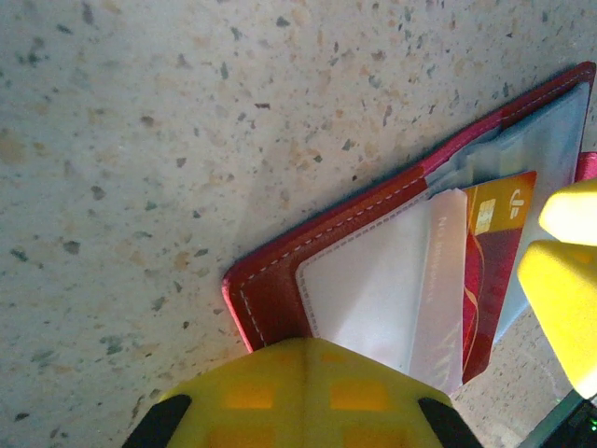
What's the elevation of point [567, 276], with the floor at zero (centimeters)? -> 3.5
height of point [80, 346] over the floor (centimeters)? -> 0.0
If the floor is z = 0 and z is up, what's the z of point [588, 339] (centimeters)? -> 4.4
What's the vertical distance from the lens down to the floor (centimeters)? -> 6.3
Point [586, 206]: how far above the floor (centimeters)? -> 2.5
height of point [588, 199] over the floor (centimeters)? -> 2.5
